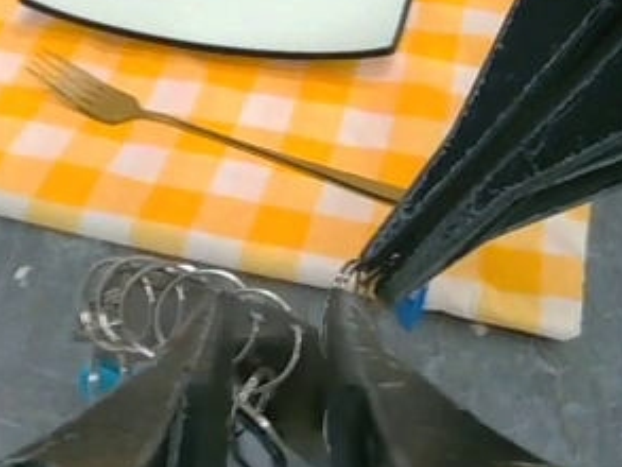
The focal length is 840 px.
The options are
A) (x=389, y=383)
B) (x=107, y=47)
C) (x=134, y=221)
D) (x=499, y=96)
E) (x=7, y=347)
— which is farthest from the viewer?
(x=107, y=47)

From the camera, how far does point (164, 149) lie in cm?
41.3

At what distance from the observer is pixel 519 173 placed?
0.162 meters

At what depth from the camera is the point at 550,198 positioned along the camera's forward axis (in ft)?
0.633

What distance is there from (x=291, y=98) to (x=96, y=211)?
0.398 ft

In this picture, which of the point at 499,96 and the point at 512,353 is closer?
the point at 499,96

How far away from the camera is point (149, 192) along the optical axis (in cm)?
39.2

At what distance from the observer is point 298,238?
0.376m

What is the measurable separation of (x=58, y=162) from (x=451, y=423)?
344 mm

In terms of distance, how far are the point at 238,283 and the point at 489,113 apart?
208mm

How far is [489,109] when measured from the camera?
0.533 ft

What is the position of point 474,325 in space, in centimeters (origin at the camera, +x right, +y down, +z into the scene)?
(6.9, 3.9, 35.7)

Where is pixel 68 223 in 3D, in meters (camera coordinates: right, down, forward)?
(-0.112, -0.005, 0.381)

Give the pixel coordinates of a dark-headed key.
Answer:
[257, 442]

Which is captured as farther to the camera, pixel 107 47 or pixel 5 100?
pixel 107 47

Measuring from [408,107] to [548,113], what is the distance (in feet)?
0.919

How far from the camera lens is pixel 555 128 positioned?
0.511 ft

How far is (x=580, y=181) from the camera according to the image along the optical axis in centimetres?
19.4
